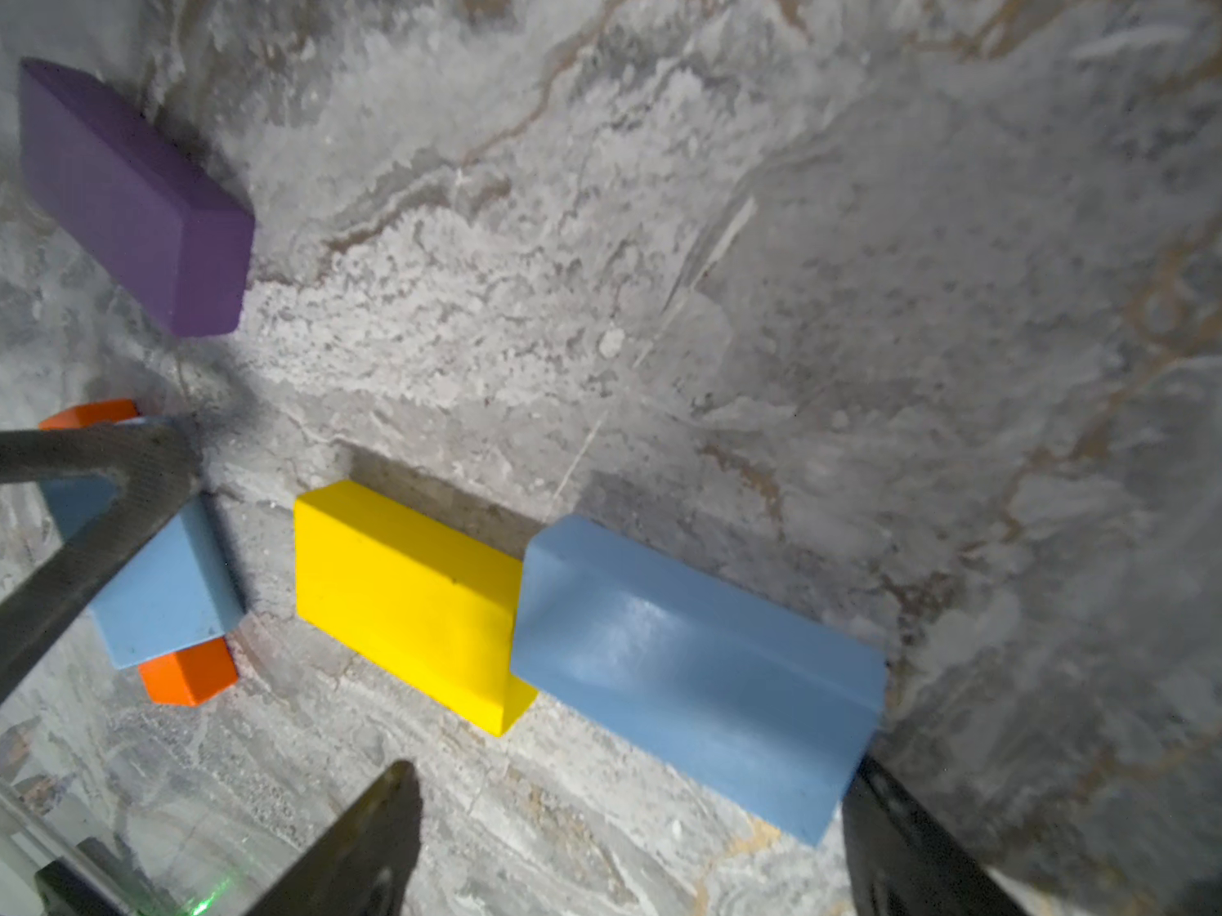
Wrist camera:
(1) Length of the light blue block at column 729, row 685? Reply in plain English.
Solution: Somewhere around 5.8 cm.
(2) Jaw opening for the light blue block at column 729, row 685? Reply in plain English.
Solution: roughly 2.9 cm
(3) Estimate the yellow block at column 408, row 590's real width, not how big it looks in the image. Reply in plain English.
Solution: 3.2 cm
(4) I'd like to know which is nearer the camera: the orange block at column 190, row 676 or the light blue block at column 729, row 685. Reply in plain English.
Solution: The light blue block, I think.
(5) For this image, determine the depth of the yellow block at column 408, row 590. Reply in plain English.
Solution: Roughly 10.8 cm.
